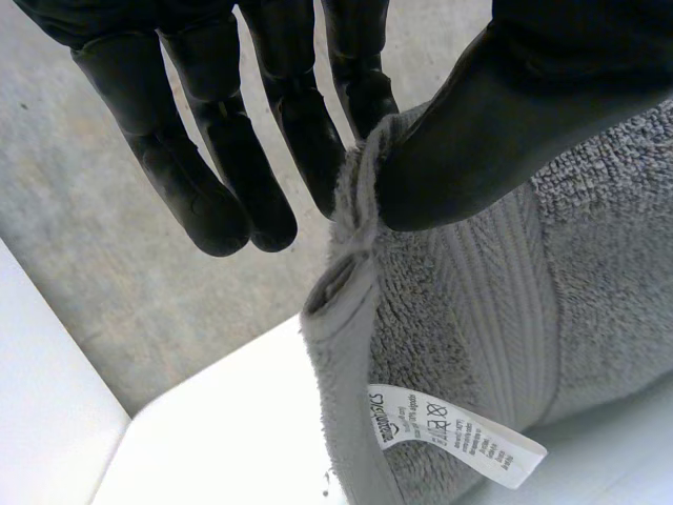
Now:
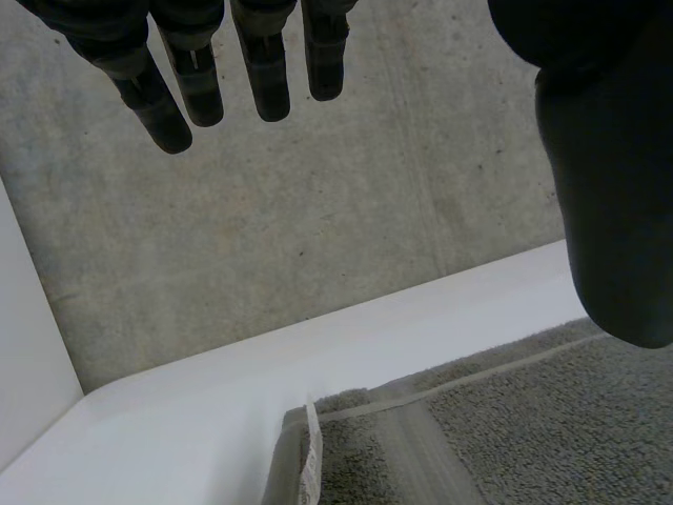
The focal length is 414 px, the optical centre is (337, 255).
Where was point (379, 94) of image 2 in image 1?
out of view
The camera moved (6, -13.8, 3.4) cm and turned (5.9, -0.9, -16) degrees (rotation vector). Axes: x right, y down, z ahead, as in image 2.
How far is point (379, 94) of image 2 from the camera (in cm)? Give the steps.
In image 1: out of view, so can't triangulate
Depth ≈ 66.7 cm
